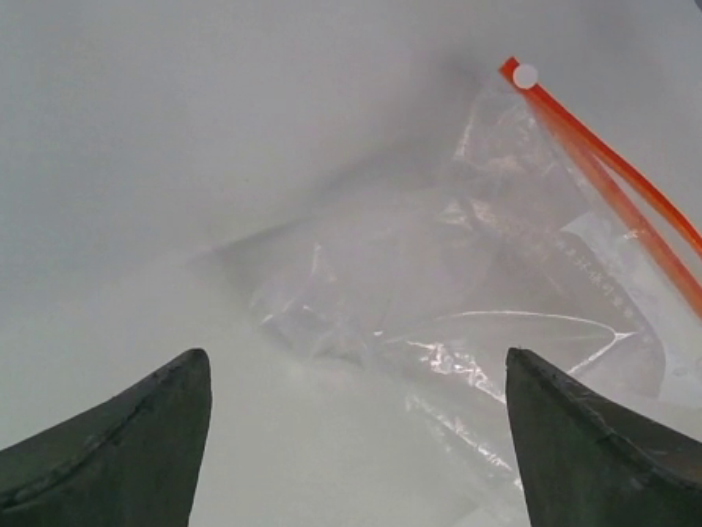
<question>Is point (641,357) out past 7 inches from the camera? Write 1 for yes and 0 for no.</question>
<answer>1</answer>
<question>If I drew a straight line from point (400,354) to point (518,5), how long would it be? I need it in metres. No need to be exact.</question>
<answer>about 0.33 metres</answer>
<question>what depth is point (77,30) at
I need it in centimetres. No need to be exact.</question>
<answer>about 38 centimetres</answer>
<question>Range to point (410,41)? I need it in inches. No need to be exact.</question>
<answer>about 18 inches</answer>
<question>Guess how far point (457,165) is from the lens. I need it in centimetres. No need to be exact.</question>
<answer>about 44 centimetres</answer>
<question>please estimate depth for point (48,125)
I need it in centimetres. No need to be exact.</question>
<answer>about 36 centimetres</answer>
